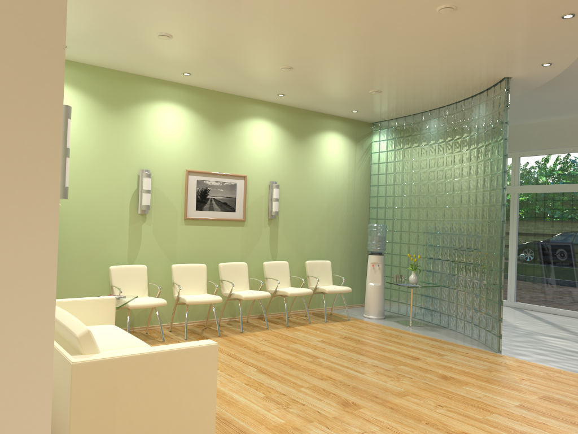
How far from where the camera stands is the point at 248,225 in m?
7.60

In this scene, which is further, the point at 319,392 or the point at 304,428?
the point at 319,392

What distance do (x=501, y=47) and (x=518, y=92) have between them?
6.36 feet

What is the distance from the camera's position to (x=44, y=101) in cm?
212

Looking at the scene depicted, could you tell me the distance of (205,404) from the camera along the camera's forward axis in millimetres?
3084

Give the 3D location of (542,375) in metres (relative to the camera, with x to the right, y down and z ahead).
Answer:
(2.64, 1.65, 5.22)

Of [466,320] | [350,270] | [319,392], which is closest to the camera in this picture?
[319,392]

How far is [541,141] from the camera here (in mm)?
9219

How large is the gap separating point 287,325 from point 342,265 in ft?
6.63

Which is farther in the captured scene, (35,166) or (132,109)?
(132,109)

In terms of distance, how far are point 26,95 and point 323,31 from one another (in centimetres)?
335

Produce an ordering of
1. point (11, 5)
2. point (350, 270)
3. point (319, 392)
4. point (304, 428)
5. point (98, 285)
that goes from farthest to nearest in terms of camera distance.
point (350, 270), point (98, 285), point (319, 392), point (304, 428), point (11, 5)

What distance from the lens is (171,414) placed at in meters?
2.95

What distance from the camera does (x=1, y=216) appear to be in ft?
6.68

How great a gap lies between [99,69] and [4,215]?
186 inches

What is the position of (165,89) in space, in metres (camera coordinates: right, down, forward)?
(-1.67, -1.72, 6.76)

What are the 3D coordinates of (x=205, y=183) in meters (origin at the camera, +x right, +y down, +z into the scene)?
(-1.20, -0.48, 7.14)

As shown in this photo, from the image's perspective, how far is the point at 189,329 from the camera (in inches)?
266

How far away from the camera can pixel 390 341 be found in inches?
255

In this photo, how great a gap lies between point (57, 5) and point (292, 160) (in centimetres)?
602

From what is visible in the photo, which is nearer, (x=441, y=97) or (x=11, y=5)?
(x=11, y=5)

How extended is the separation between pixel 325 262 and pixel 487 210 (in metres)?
2.75

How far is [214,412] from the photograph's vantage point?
3.12 m
